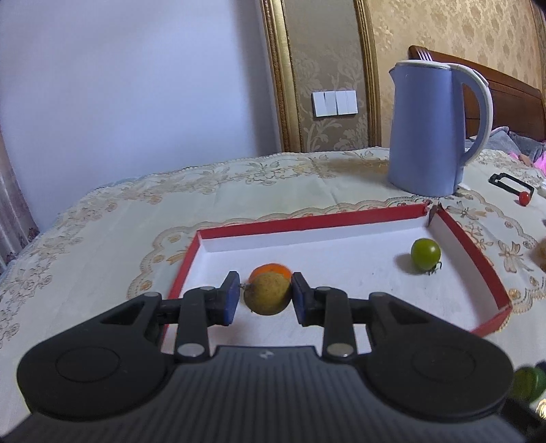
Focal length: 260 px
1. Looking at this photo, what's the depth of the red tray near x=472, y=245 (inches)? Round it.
It's about 8 in away.
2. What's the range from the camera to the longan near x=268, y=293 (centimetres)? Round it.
About 13 cm from the camera.
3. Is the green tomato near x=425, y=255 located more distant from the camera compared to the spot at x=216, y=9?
no
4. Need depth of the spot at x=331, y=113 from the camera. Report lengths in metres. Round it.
Close to 0.84 m.
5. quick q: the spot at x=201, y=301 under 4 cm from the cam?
no
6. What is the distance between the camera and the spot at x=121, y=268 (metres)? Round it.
Around 0.32 m.
